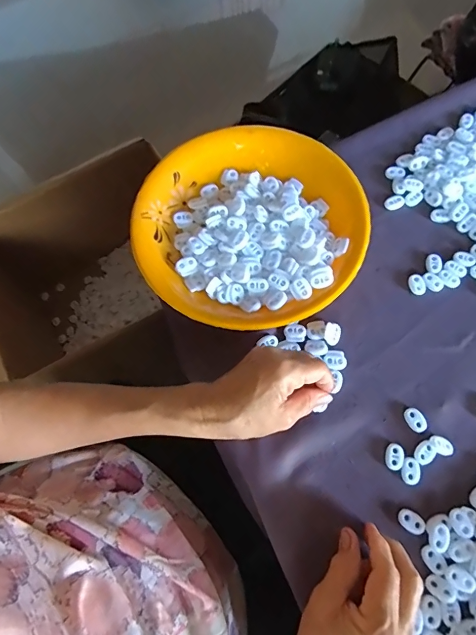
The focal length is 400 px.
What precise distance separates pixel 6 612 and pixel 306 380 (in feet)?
0.771

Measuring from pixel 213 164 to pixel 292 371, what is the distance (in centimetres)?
28.0

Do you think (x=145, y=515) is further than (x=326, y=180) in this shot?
No

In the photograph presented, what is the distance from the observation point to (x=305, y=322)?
1.351 ft

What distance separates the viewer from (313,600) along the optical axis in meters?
0.302

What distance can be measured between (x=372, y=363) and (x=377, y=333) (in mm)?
33

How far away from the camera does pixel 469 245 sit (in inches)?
17.19

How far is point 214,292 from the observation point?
0.406m

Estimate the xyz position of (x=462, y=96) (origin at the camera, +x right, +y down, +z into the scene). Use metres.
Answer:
(0.291, -0.287, 0.520)

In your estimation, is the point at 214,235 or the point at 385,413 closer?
the point at 385,413

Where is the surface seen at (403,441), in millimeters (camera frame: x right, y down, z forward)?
(152, 114, 368)

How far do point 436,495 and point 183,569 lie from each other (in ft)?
0.740

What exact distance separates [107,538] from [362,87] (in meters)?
0.778

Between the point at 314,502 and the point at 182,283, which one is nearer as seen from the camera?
the point at 314,502

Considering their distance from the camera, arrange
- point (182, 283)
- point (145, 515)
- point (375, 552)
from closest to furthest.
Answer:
point (375, 552) → point (145, 515) → point (182, 283)

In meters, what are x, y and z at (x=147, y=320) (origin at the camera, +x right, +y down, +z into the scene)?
(-0.151, 0.005, 0.669)

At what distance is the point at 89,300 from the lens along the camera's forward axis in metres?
1.001

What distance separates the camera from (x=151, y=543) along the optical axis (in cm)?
33.1

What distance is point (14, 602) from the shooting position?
0.208 m

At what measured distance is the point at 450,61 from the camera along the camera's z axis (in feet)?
3.031

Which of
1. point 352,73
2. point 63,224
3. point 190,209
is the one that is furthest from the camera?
point 63,224

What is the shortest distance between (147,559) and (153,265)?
261 mm

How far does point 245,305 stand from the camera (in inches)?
15.79
